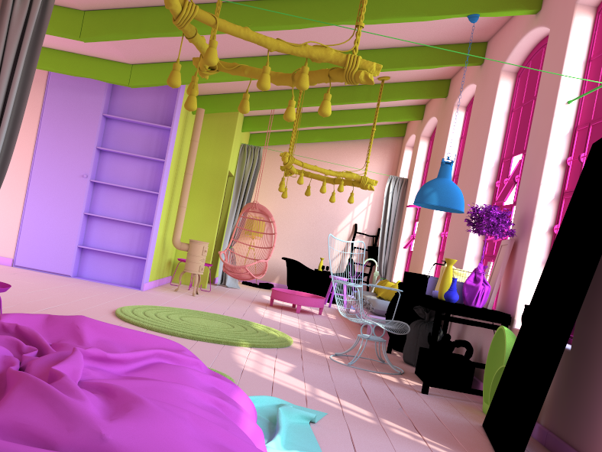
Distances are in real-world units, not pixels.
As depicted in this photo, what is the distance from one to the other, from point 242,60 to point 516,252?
451 centimetres

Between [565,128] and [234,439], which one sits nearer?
[234,439]

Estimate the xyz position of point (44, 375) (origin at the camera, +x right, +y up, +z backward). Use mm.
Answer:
(-986, -573, -2601)

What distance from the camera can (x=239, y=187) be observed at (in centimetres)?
1315

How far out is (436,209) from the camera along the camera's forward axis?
23.5 ft

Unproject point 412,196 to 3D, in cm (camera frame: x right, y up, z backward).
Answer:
(213, 55, -1288)

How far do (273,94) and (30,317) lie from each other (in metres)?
7.97

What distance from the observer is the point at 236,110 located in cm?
1092

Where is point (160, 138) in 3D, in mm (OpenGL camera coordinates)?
(-2030, 1252, -9857)

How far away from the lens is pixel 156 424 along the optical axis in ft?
7.53

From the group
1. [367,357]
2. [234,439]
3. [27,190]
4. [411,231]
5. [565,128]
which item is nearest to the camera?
[234,439]

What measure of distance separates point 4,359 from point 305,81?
2972 mm

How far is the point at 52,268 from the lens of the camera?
375 inches

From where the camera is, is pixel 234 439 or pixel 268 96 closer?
pixel 234 439

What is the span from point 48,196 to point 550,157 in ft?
22.2

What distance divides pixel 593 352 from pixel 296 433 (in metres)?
1.99

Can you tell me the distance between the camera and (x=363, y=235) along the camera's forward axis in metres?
15.1

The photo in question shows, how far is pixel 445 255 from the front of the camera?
8.89 metres

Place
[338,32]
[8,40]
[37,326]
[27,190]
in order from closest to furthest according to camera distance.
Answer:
[37,326] → [8,40] → [338,32] → [27,190]

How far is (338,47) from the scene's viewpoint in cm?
870

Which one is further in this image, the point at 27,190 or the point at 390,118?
the point at 390,118

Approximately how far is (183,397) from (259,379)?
243cm

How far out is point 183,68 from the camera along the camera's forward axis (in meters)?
8.85
